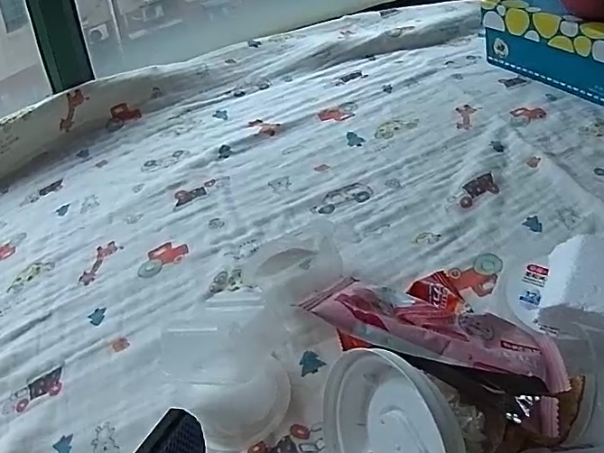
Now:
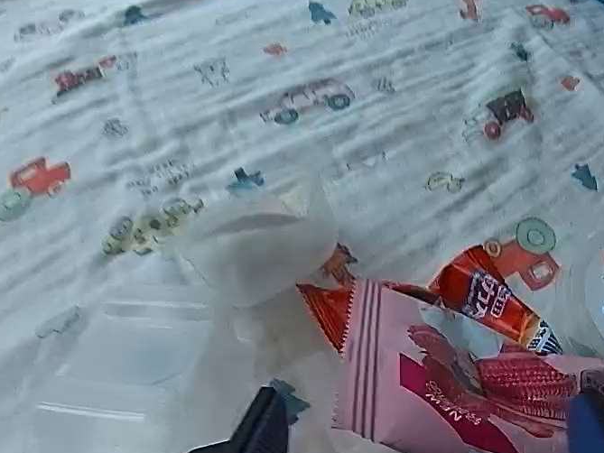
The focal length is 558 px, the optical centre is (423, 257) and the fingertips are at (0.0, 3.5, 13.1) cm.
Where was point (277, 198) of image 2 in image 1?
[303, 244]
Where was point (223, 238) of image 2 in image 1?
[280, 277]
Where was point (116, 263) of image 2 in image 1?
[217, 297]
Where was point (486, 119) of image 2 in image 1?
[461, 195]
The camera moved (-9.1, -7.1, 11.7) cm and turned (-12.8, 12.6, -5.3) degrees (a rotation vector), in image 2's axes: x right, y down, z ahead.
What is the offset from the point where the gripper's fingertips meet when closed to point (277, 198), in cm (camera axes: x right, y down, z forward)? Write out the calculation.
In image 1: (303, 244)
Lens distortion: small
With the camera's turn undone = (303, 244) rotated by (12.8, -12.6, 5.3) degrees = (167, 91)
Disparity in x = 167 − 277 = -110 px
Pixels from centre = 167 − 423 = -256 px
Depth = (focal length × move right − pixels from centre × move ahead) / disparity = (558 × (-9.1) − (-256) × 11.7) / (-110) = (-5077.8 − (-2995.2)) / (-110) = -2082.6 / (-110) = 18.9 cm
Right of the camera ≈ -5.1 cm
Down from the camera ≈ -2.1 cm
Offset = (right, down, depth) − fingertips = (-5.1, -2.1, 18.9) − (0.0, 3.5, 13.1) = (-5.1, -5.6, 5.8) cm
If I closed now, would that point be between the fingertips? no
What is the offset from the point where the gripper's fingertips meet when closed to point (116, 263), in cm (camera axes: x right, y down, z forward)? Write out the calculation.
In image 1: (217, 297)
Lens distortion: significant, but it mostly cancels in the depth
With the camera's turn undone = (217, 297) rotated by (12.8, -12.6, 5.3) degrees = (61, 140)
Disparity in y = 140 − 263 = -123 px
Pixels from centre = 140 − 257 = -117 px
Depth = (focal length × move down − pixels from centre × move ahead) / disparity = (558 × (-7.1) − (-117) × 11.7) / (-123) = (-3961.8 − (-1368.9)) / (-123) = -2592.9 / (-123) = 21.1 cm
Right of the camera ≈ -13.0 cm
Down from the camera ≈ 0.3 cm
Offset = (right, down, depth) − fingertips = (-13.0, 0.3, 21.1) − (0.0, 3.5, 13.1) = (-13.0, -3.2, 8.0) cm
If I closed now, would that point be between the fingertips? no
